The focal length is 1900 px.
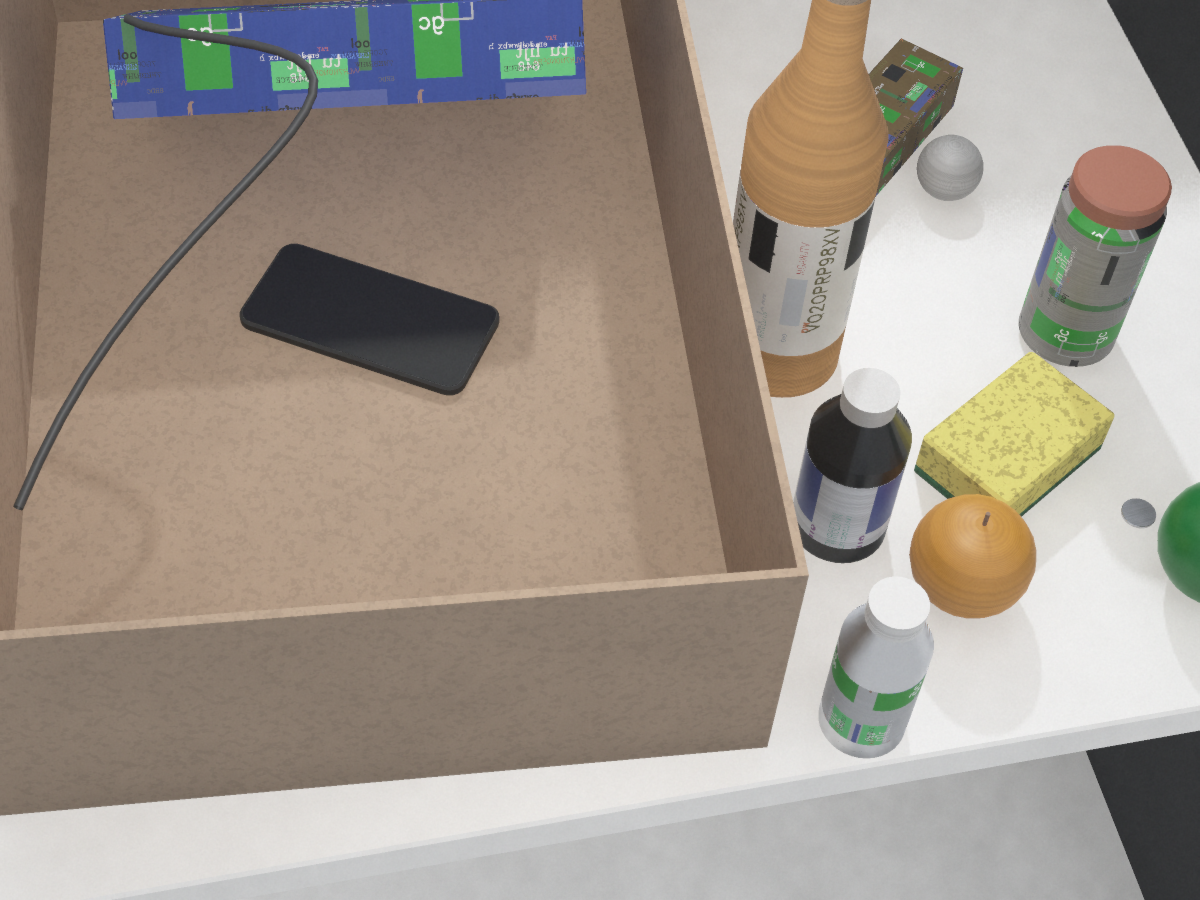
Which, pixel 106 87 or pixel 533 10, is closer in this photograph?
pixel 533 10

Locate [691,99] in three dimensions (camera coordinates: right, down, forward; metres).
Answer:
(0.052, -0.198, 1.070)

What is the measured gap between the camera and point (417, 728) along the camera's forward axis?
0.941 m

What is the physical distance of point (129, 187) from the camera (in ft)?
4.000

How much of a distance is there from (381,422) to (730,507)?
220mm

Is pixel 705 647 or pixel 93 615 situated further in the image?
pixel 93 615

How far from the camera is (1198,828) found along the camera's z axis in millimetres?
1572

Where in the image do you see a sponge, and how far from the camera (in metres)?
(1015,437), 1.090 metres

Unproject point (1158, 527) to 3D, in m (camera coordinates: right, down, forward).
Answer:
(0.324, 0.045, 1.099)

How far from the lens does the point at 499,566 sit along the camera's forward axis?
106.1 centimetres

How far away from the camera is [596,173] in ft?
4.080

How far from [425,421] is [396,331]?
0.214ft

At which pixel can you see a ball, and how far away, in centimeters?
(950, 167), 121.3 centimeters

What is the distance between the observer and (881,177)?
123.3cm

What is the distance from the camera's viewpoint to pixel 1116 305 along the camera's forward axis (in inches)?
43.97

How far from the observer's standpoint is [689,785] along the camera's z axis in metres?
0.989

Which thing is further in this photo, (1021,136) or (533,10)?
(1021,136)

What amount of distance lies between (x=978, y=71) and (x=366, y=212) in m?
0.441

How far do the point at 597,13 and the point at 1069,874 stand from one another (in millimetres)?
896
